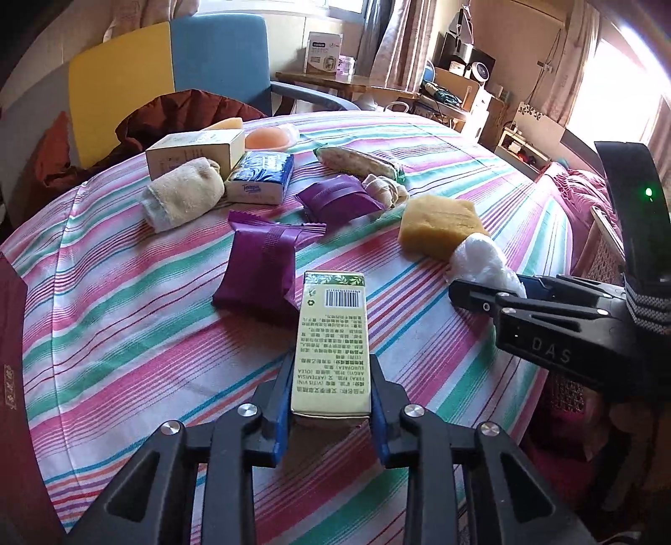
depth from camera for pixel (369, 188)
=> 20.8cm
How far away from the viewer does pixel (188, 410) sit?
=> 10.4cm
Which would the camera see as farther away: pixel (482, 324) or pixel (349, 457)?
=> pixel (482, 324)
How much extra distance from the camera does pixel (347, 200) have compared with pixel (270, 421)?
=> 11.5cm
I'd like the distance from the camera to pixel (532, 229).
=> 28.2cm
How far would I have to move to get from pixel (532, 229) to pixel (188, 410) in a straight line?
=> 43.5cm
